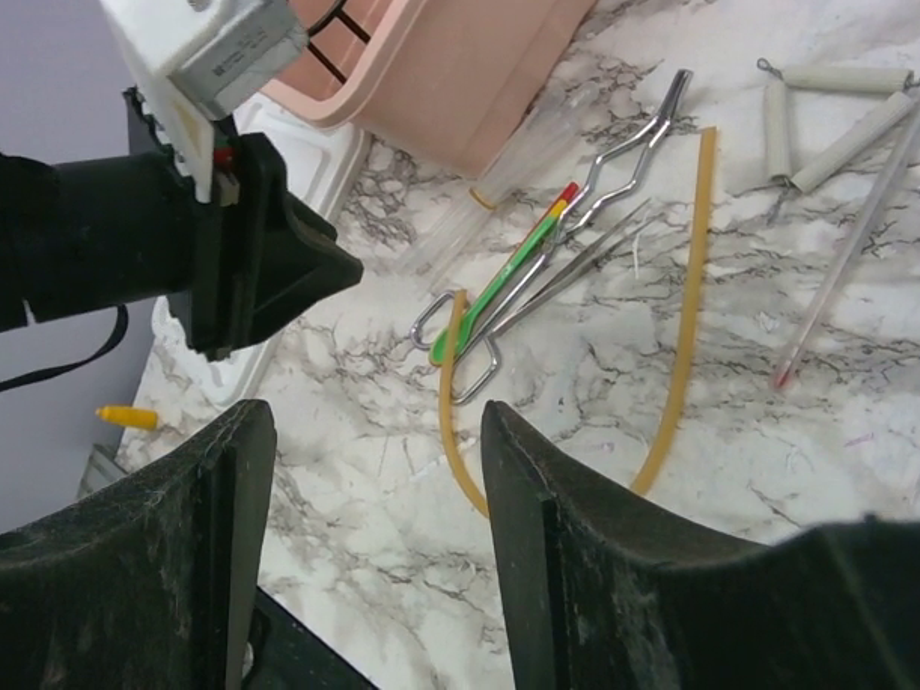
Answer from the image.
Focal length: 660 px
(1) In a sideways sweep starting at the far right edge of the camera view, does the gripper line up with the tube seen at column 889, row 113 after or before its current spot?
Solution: before
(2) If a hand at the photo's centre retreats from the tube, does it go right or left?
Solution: left
